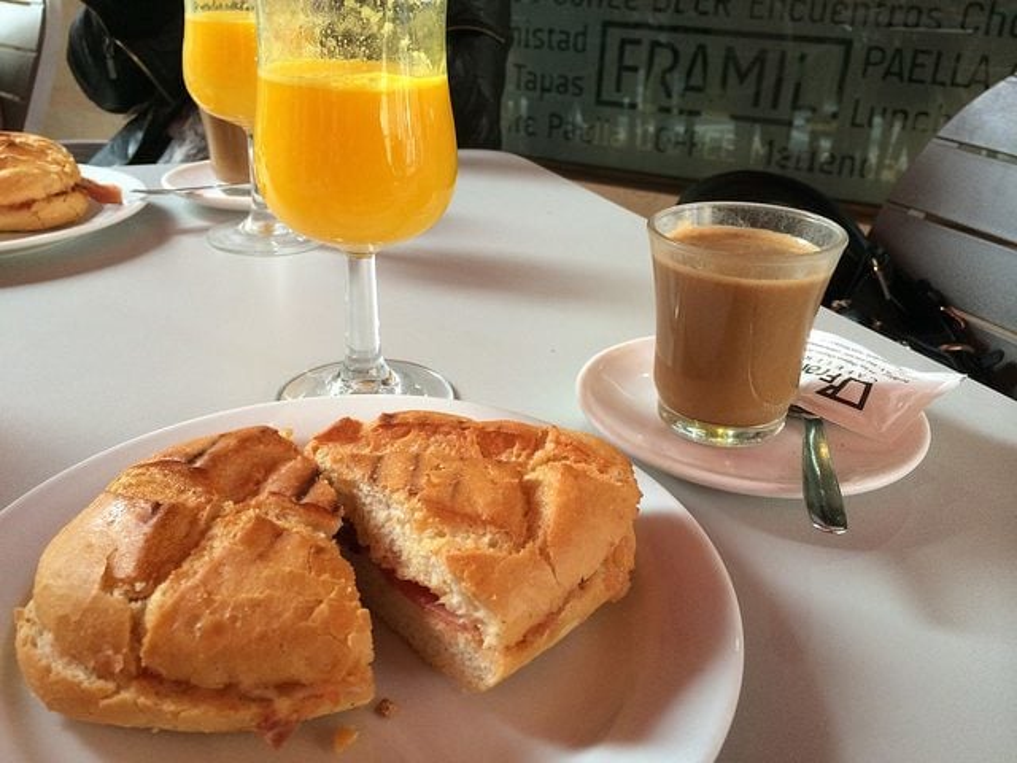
The crusty bread roll at (201, 596) less wide than 2 inches? Reply YES or NO.
=> NO
Decide: the clear drinking glass at (734, 313) or the white plate at (730, 468), larger in actual size.
=> white plate
what depth is the crusty bread roll at (201, 596) at
Report lengths in inches. Number only.
=> 14.4
Which one's nearer, the black bag at (865, 275) or the clear drinking glass at (734, 313)?
=> clear drinking glass
Calculate the distance from the crusty bread roll at (201, 596) to the clear drinking glass at (734, 313). Report lengths in inches. Number only.
=> 8.9
